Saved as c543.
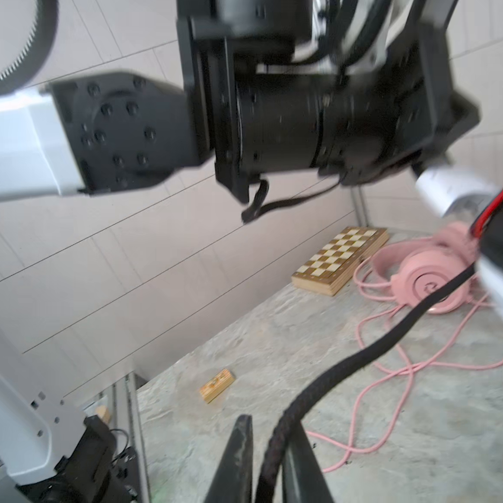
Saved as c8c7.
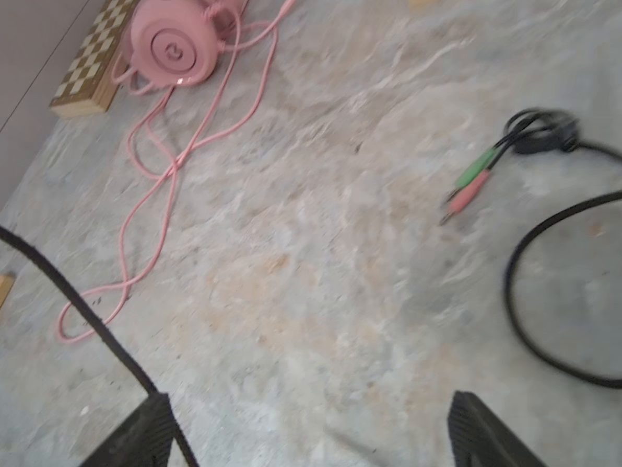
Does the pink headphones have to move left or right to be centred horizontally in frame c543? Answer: left
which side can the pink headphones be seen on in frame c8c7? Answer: left
